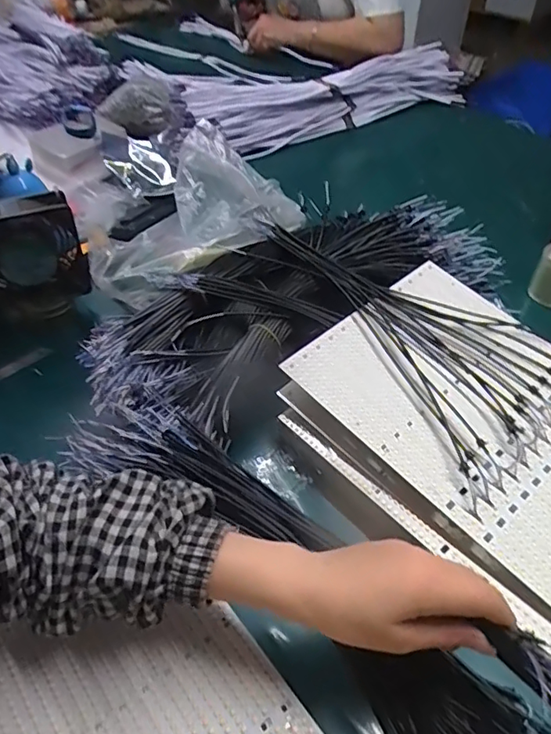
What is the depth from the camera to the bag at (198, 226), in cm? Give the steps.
Opposite edges: (254, 169), (130, 308)
Actual span across the view ≈ 24.1 cm
Span in pixels = √((254 − 130)² + (308 − 169)²) = 186 px
Focal length ≈ 540 px
Distance from the camera = focal length × actual span / span in pixels = 540 × 24.1 / 186 = 70.0 cm
